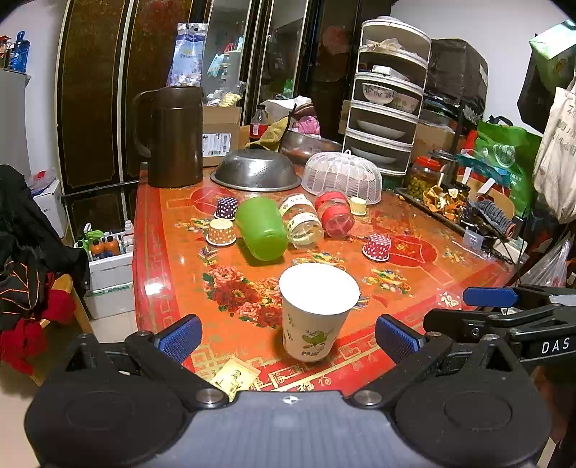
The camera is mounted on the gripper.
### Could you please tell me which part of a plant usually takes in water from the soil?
The roots

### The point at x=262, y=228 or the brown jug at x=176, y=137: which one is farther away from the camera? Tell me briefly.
The more distant is the brown jug.

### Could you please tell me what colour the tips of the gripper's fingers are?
The tips of the gripper's fingers are blue.

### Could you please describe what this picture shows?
A black two-fingered gripper with blue tips reaches over a table with a red floral covering, which holds containers, a dark jug and other household items, in a cluttered room.

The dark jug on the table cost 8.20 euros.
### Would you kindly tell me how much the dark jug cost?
8.20 euros

